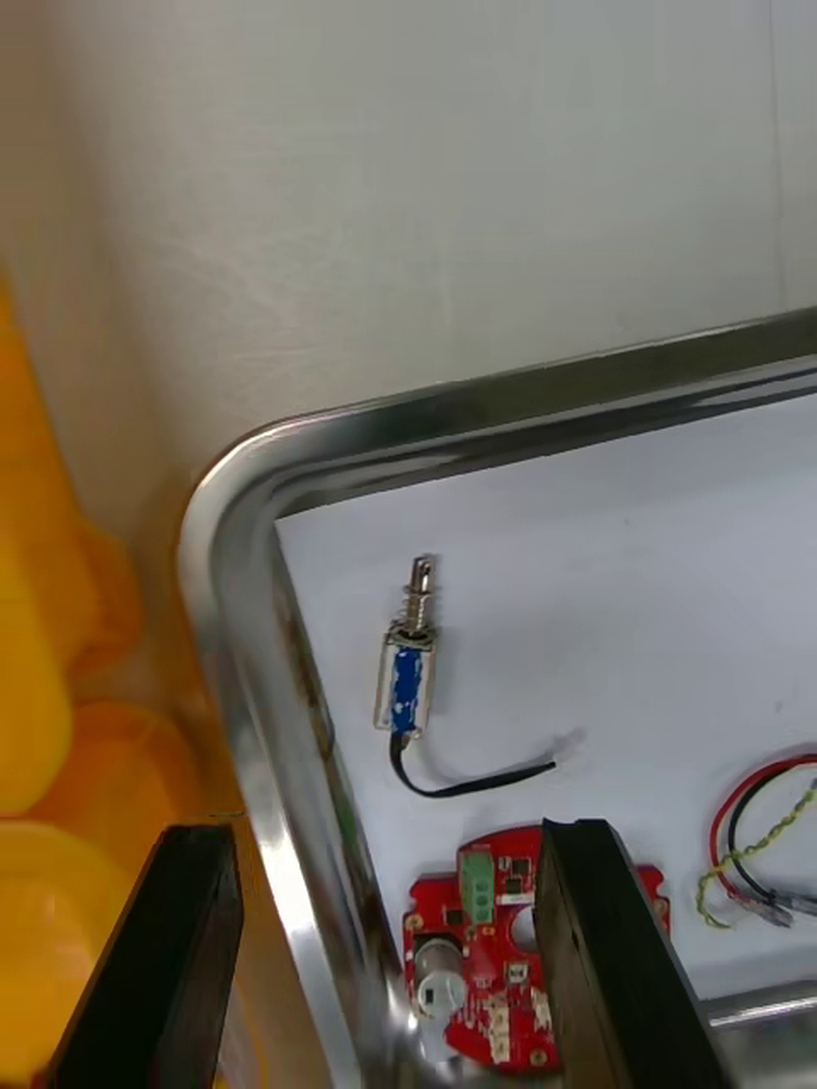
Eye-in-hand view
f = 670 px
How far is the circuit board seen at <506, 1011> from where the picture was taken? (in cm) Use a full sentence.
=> From the lens, the circuit board seen at <506, 1011> is about 22.5 cm away.
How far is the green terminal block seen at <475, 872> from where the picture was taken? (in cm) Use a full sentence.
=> From the lens, the green terminal block seen at <475, 872> is about 21.7 cm away.
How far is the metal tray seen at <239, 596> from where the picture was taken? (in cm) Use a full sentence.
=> From the lens, the metal tray seen at <239, 596> is about 17.7 cm away.
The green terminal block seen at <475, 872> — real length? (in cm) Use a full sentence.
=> The longest visible dimension of the green terminal block seen at <475, 872> is 2.3 cm.
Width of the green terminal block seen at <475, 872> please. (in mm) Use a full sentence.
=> For the green terminal block seen at <475, 872>, the width is 11 mm.
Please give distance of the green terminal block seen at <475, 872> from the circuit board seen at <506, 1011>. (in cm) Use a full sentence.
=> The circuit board seen at <506, 1011> lies at a distance from the green terminal block seen at <475, 872> of about 5.4 cm.
